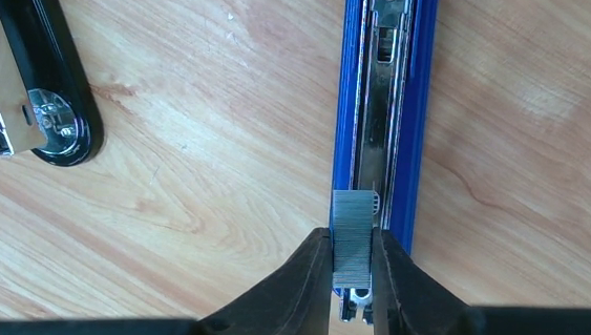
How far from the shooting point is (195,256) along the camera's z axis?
0.731 feet

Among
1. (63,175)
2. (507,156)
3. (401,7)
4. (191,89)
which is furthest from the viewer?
(63,175)

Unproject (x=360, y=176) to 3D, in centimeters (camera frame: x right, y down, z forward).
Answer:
(2.3, 0.3, 15.9)

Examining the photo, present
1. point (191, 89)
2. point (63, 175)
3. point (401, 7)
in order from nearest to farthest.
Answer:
point (401, 7)
point (191, 89)
point (63, 175)

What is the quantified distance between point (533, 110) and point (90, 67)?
18.2 centimetres

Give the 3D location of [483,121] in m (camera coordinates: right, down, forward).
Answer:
(0.073, -0.018, 0.169)

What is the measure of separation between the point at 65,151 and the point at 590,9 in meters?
0.22

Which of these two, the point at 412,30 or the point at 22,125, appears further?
the point at 22,125

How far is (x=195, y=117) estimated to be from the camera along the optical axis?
19.9 cm

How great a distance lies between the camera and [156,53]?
0.19 m

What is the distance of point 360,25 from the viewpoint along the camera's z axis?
146 mm

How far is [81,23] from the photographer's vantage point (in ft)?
0.65

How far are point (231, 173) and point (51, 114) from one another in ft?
0.26

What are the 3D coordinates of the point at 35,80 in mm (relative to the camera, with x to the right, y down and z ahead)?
(-106, -36, 200)

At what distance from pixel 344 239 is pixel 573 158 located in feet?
0.33

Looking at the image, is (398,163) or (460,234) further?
(460,234)

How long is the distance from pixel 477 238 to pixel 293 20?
0.12m

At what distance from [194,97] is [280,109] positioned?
3.7cm

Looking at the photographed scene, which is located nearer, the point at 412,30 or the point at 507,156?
the point at 412,30

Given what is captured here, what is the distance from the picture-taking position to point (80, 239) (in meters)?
0.23

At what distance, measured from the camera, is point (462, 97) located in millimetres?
168

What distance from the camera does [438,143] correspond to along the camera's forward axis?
177 millimetres

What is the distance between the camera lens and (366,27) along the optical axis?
14.4 centimetres
